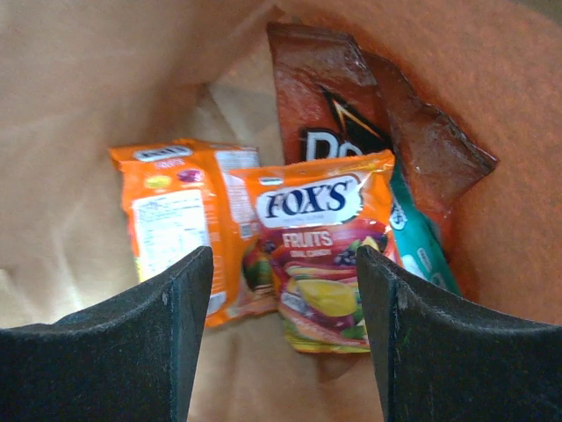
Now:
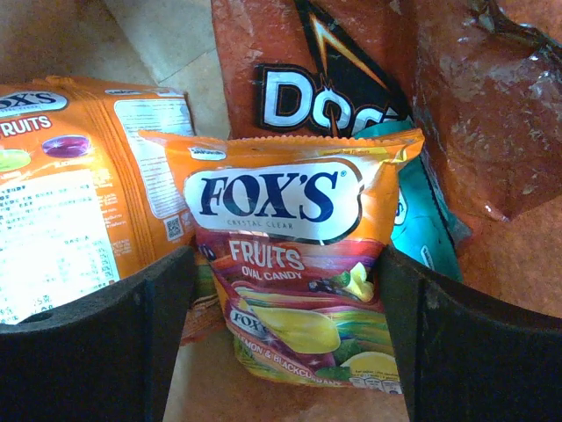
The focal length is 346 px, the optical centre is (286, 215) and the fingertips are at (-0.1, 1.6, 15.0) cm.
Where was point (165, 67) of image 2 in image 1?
[246, 132]
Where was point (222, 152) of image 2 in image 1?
[280, 179]
